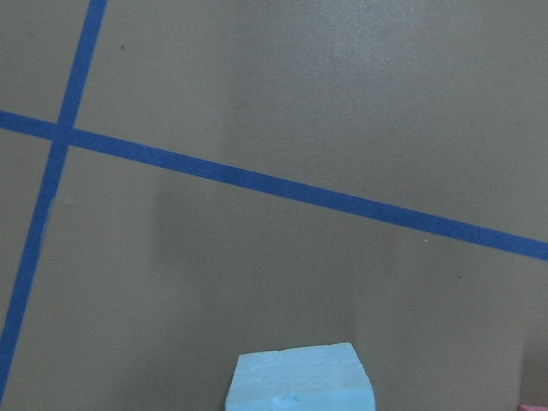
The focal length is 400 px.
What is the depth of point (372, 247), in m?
0.220
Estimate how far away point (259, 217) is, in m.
0.221
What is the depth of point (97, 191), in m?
0.222
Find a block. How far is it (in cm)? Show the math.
Position in the image: (320, 377)
Endpoints: (233, 376), (366, 376)
Apparent size = 366 - 233 = 133 px
Real size ≈ 6.3 cm
Distance = focal length * real size / apparent size = 400 * 6.3 / 133 = 18.9 cm
